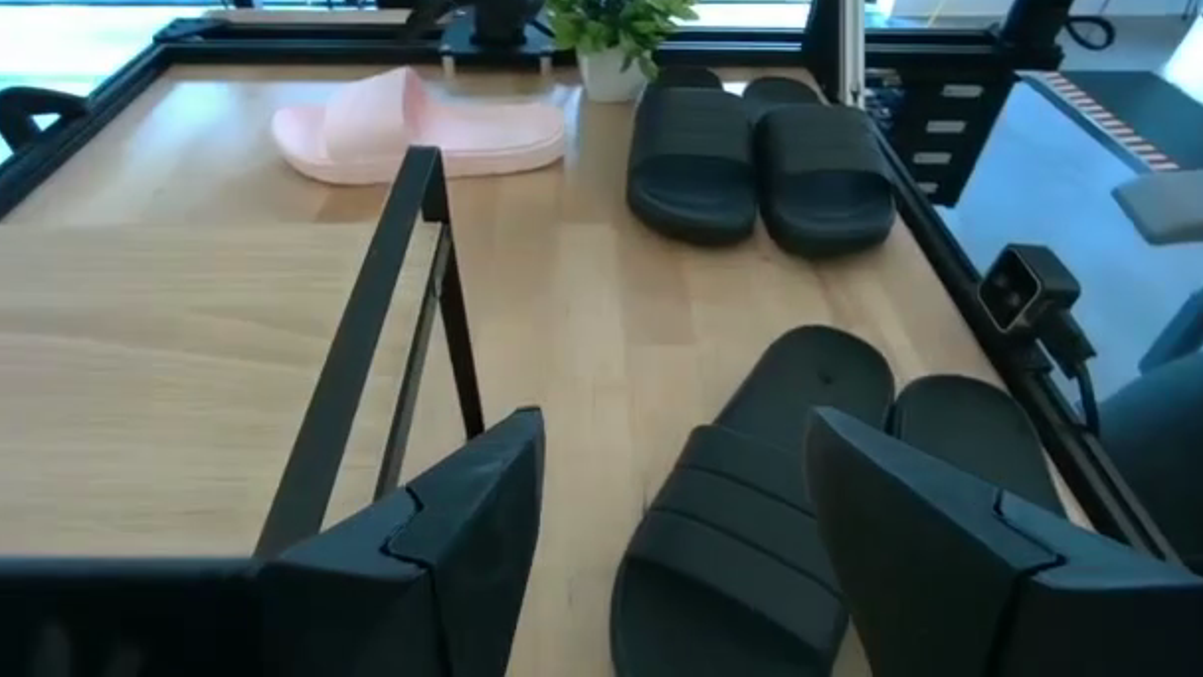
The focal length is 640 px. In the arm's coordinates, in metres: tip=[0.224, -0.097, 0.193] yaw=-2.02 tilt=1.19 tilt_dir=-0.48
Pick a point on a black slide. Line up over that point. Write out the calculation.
Black slide: pixel (729, 608)
Where the gripper would land: below the image
Error right in the image ≈ 0.051 m
Error up in the image ≈ 0.042 m
Image right, in the arm's axes = (cos(yaw), sin(yaw)) = (cos(-2.02), sin(-2.02)) = (-0.434, -0.901)
Image up, in the arm's axes = (-sin(yaw), cos(yaw)) = (0.901, -0.434)
Move = error right * image right + error up * image up = 0.051 * (-0.434, -0.901) + 0.042 * (0.901, -0.434) = (0.016, -0.064) m
Goal = tip + move = (0.224, -0.097) + (0.016, -0.064) = (0.240, -0.161) m
Length of the move = sqrt(0.016^2 + (-0.064)^2) = 0.066 m
Lined up already (within 0.02 m)? 0.066 >= 0.02, so no
